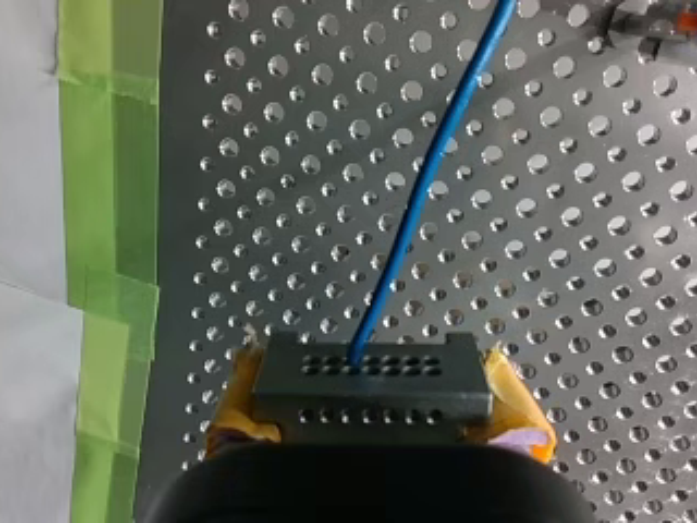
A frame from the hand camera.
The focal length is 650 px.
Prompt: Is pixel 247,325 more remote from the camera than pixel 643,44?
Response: Yes

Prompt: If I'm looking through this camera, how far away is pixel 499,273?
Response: 12.0 inches.

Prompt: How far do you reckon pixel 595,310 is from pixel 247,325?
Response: Just about 6.8 inches.

